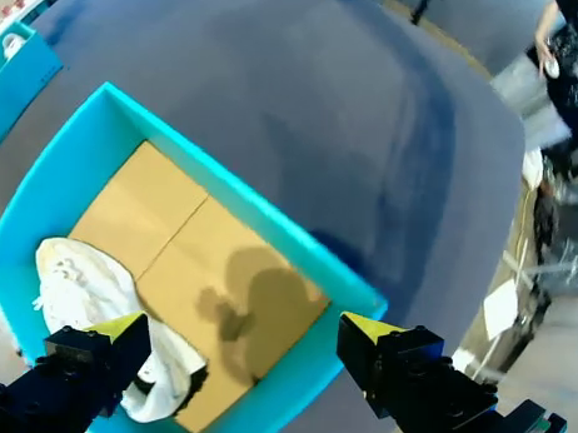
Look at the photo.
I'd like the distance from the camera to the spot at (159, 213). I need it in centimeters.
33.1 centimeters
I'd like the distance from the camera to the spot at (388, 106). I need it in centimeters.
40.9 centimeters
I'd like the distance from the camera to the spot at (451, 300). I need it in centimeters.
34.2 centimeters
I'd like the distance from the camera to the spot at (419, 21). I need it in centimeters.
50.0 centimeters
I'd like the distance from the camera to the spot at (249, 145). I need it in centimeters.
36.8 centimeters
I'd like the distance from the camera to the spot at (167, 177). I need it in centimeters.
34.3 centimeters
